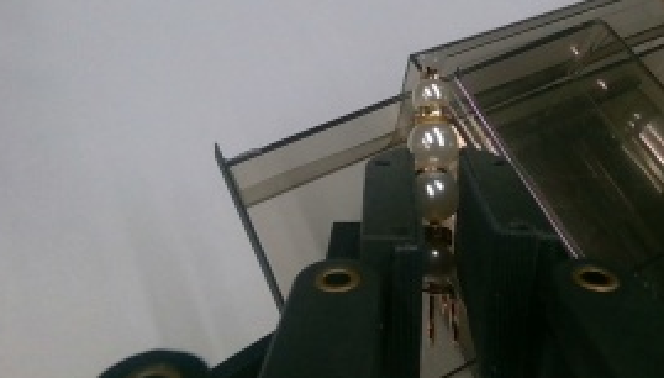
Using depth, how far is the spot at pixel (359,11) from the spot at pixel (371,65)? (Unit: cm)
Estimated: 4.1 cm.

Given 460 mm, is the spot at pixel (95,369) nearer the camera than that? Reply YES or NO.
YES.

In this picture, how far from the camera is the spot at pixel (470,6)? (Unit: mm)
The spot at pixel (470,6) sits about 312 mm away.

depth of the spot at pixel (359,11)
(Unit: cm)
The spot at pixel (359,11) sits about 30.6 cm away.

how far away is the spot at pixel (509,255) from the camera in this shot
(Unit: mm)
72 mm from the camera.

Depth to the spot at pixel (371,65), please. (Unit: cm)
Depth: 28.8 cm.

